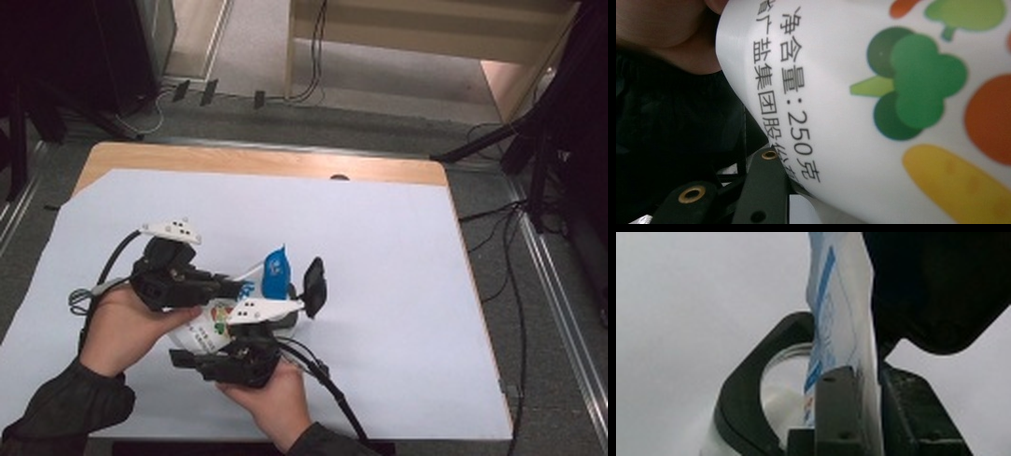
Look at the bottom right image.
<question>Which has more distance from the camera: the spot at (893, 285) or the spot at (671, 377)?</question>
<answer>The spot at (671, 377).</answer>
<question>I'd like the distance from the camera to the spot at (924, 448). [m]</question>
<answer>0.077 metres.</answer>
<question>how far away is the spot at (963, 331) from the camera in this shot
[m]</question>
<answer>0.197 metres.</answer>
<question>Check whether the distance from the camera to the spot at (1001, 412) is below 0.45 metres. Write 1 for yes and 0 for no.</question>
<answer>1</answer>
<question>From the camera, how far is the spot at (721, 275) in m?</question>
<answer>0.314 metres.</answer>
